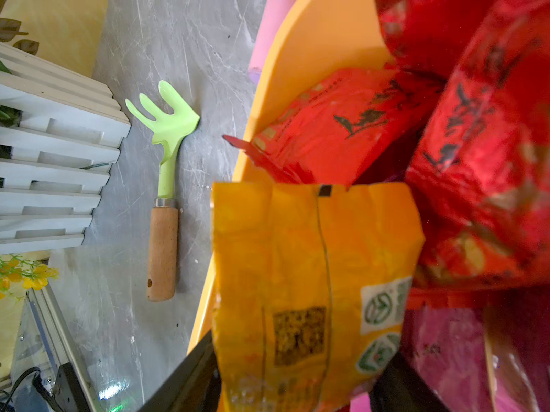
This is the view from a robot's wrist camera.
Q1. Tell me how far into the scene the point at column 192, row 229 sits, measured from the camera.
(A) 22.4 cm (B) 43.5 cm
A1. (A)

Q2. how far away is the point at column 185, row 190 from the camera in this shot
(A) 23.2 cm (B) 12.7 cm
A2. (A)

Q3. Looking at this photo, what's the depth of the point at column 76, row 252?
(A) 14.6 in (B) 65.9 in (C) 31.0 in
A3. (A)

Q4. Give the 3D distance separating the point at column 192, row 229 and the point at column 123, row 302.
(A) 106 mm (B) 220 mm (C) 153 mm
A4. (C)

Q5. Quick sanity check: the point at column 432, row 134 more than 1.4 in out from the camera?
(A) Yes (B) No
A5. (A)

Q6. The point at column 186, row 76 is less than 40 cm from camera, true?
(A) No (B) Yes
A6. (B)

